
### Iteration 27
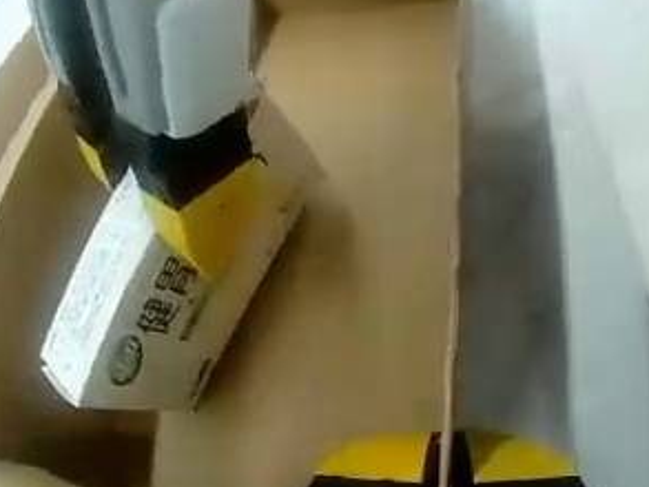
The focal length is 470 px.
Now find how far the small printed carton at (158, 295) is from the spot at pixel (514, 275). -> About 126 mm

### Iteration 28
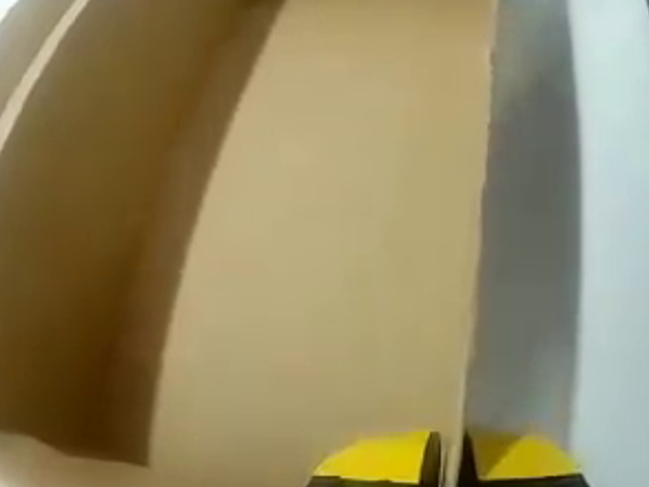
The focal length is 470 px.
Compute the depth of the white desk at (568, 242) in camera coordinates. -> About 160 mm
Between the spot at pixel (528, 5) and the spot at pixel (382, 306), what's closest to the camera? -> The spot at pixel (382, 306)

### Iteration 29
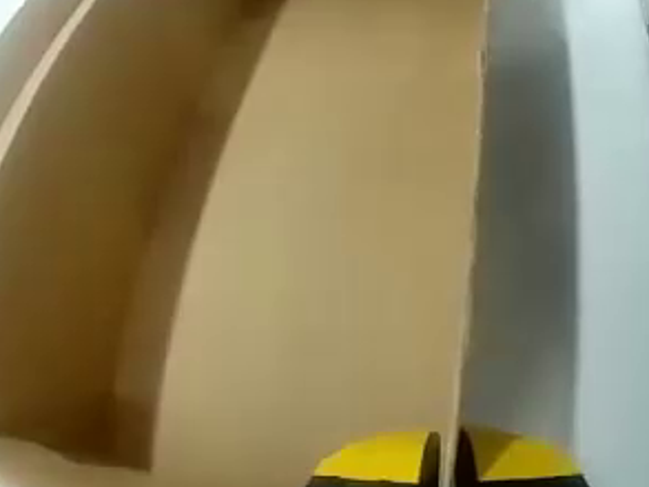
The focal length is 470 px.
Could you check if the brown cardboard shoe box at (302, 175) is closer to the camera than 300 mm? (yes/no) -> Yes
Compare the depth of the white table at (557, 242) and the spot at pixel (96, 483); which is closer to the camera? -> The spot at pixel (96, 483)
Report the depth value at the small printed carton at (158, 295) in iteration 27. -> About 141 mm

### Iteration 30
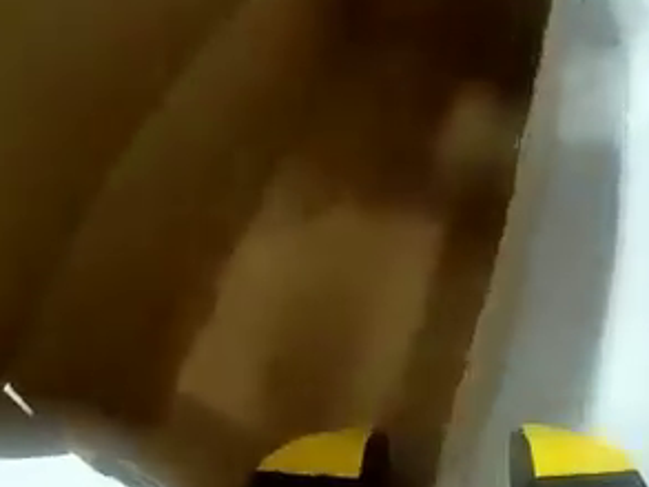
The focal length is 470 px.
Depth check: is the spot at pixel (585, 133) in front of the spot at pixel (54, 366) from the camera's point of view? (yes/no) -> No
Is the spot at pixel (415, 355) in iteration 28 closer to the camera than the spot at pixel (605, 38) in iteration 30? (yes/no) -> Yes
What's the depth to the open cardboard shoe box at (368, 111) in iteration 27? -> About 223 mm
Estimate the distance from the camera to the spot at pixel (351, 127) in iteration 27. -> About 221 mm
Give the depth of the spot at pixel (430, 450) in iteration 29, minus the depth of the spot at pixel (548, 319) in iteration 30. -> -89 mm
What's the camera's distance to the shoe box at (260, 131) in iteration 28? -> About 222 mm
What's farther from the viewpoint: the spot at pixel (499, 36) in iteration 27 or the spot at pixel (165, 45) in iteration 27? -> The spot at pixel (499, 36) in iteration 27
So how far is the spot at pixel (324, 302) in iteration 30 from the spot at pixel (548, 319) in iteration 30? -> About 100 mm
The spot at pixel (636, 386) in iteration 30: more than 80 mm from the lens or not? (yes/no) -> Yes
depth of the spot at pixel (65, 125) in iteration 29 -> About 161 mm
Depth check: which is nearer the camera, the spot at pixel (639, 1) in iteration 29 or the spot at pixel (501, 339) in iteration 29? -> The spot at pixel (501, 339) in iteration 29
